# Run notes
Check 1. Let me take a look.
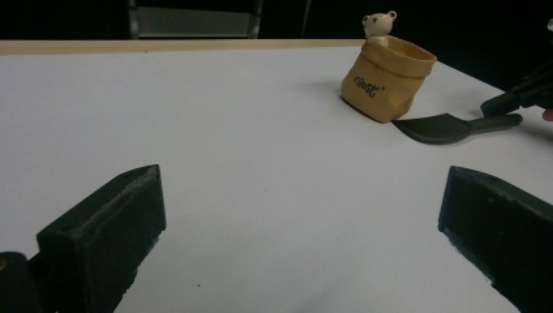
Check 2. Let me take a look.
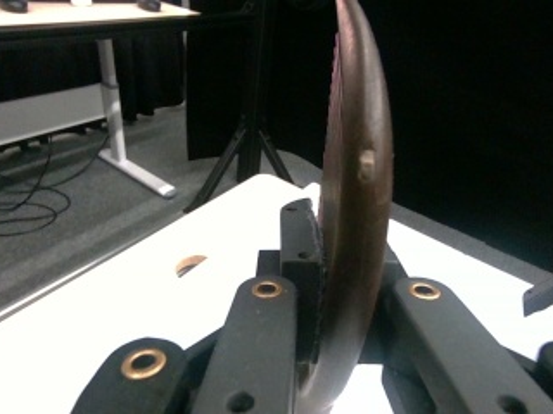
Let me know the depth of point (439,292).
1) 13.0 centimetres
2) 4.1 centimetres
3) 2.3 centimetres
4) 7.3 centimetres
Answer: 4)
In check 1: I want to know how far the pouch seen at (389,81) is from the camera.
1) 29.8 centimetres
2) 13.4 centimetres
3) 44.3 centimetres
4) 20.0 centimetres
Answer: 1)
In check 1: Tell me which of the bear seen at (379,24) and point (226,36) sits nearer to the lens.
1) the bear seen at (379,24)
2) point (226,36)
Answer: 1)
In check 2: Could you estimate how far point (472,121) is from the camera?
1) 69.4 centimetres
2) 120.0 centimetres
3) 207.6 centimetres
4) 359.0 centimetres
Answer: 2)
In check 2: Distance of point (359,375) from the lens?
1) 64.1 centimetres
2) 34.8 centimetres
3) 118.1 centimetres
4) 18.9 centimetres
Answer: 2)
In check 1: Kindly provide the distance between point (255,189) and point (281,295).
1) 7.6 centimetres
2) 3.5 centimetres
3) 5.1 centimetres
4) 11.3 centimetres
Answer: 1)
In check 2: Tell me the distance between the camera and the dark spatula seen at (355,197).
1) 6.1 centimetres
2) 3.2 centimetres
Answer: 1)
